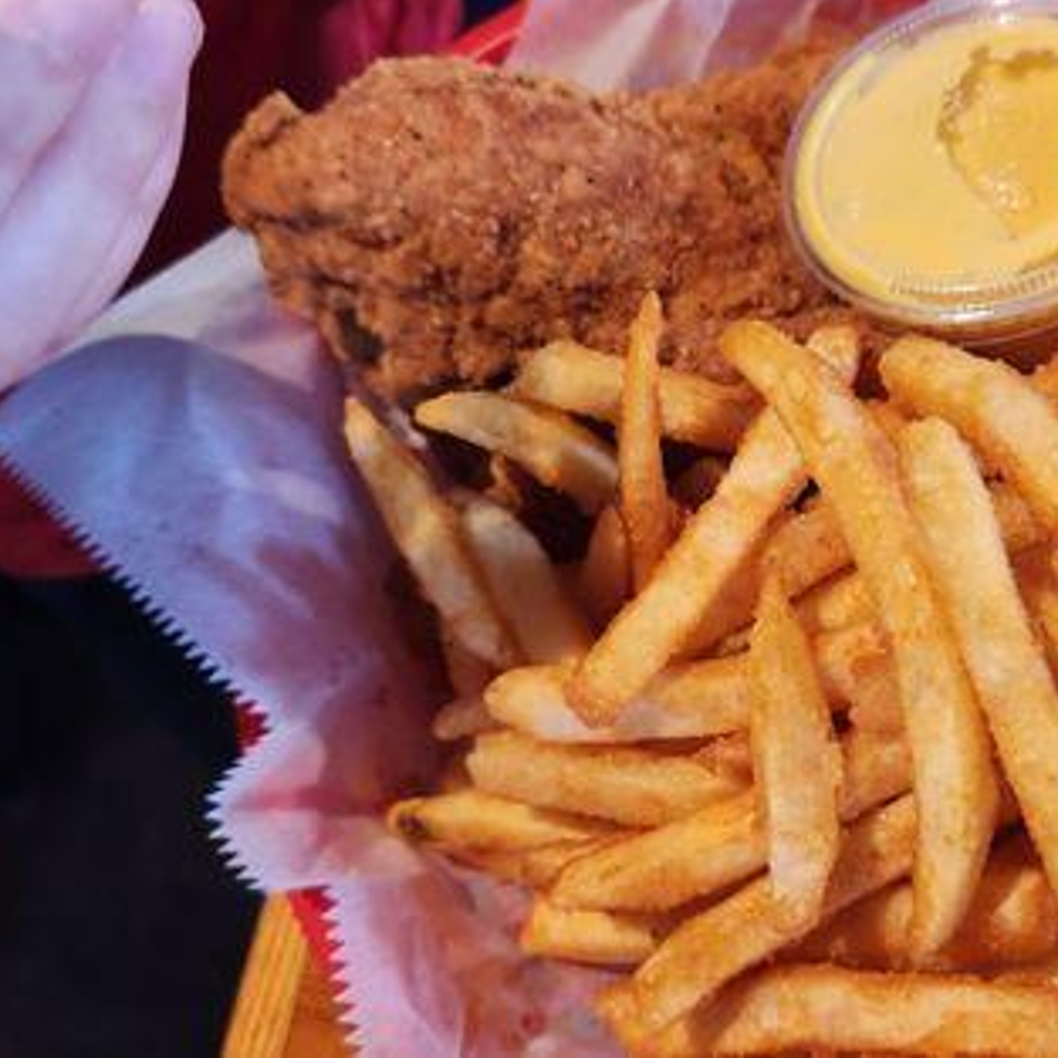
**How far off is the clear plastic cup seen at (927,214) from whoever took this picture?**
460 millimeters.

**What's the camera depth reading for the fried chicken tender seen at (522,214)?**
443 millimeters.

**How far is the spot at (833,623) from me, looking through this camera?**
399 millimeters.

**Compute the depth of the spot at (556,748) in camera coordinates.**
407 millimeters.

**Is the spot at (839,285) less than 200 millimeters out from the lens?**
No.

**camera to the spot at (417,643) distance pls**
482 millimeters.

